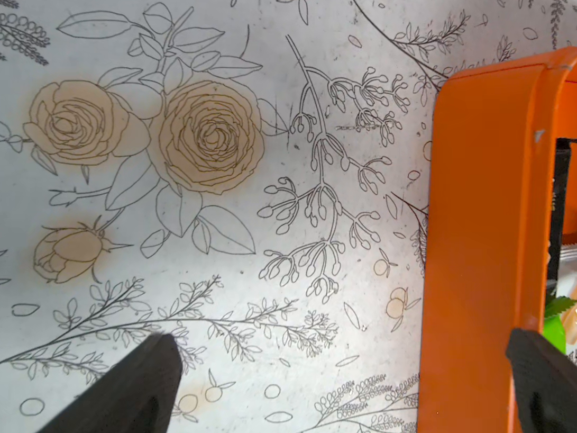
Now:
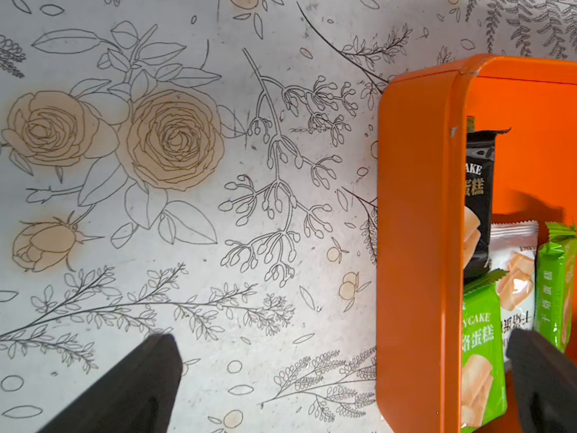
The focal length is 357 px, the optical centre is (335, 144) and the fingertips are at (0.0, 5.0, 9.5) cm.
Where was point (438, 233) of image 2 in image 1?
[513, 246]
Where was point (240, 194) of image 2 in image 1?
[281, 198]
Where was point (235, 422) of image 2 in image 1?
out of view
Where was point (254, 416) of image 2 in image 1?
out of view
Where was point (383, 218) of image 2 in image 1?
[435, 228]
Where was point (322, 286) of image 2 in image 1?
[368, 303]
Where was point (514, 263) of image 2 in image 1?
out of view
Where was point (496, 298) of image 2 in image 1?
[561, 330]
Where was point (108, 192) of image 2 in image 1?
[138, 195]
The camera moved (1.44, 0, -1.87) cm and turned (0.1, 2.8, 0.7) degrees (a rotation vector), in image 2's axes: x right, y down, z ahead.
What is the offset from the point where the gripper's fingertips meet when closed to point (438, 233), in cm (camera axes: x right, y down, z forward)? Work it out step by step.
In image 1: (513, 246)
Lens distortion: small
Corrected for the turn = (513, 246) rotated by (-0.1, -2.8, -0.7) degrees = (493, 242)
Parallax in x = 493 - 438 = 55 px
Pixels from centre = 493 - 335 = 158 px
Depth = (focal length · move right - pixels from centre · move ahead) / parallax = (357 · 1.44 - 158 · (-1.87)) / 55 = (514.08 - (-295.46)) / 55 = 809.54 / 55 = 14.7 cm
Right of the camera ≈ 4.3 cm
Down from the camera ≈ 3.4 cm
From the fingertips = (right, down, depth) - fingertips = (4.3, 3.4, 14.7) - (0.0, 5.0, 9.5) = (4.3, -1.6, 5.2) cm
Between the fingers? no
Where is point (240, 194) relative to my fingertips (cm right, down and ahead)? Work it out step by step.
In image 1: (281, 198)
Lens distortion: small
Corrected for the turn = (281, 198) rotated by (-0.1, -2.8, -0.7) degrees = (264, 200)
Parallax in x = 264 - 240 = 24 px
Pixels from centre = 264 - 335 = -71 px
Depth = (focal length · move right - pixels from centre · move ahead) / parallax = (357 · 1.44 - (-71) · (-1.87)) / 24 = (514.08 - 132.77) / 24 = 381.31 / 24 = 15.9 cm
Right of the camera = (x - centre x) · depth / focal length = (240 - 335) · 15.9 / 357 = -4.2 cm
Down from the camera = (y - centre y) · depth / focal length = (194 - 144) · 15.9 / 357 = 2.2 cm
From the fingertips = (right, down, depth) - fingertips = (-4.2, 2.2, 15.9) - (0.0, 5.0, 9.5) = (-4.2, -2.8, 6.4) cm
Between the fingers? no
